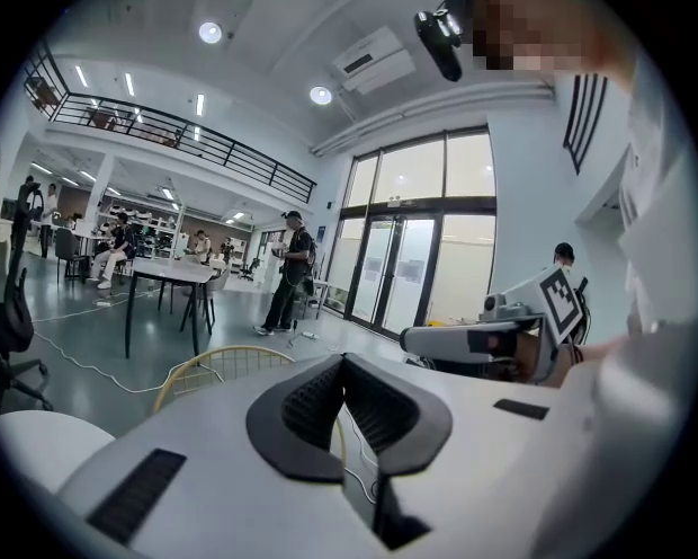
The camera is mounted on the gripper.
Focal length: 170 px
Between the point at <341, 180> and the point at <454, 165>, the greater distance from the camera belongs to the point at <341, 180>.
The distance between the camera and the point at <282, 319> comes out to 2.35m.
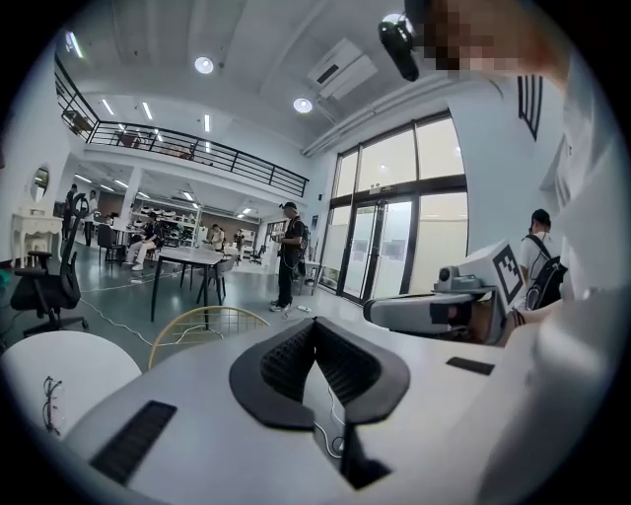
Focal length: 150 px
Between the point at <247, 306> and the point at <241, 178>, the greater distance from the camera belongs to the point at <241, 178>.
The distance between the camera and the point at <215, 293> comes out to 2.19m.
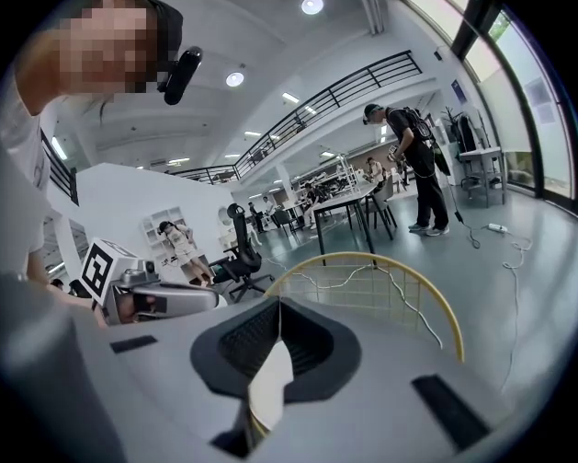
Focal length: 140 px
Between the point at <193, 227> and the point at <177, 259>, the greater distance from the camera belongs to the point at <193, 227>.
The distance between the camera and the point at <282, 221> comes out to 3.53m.
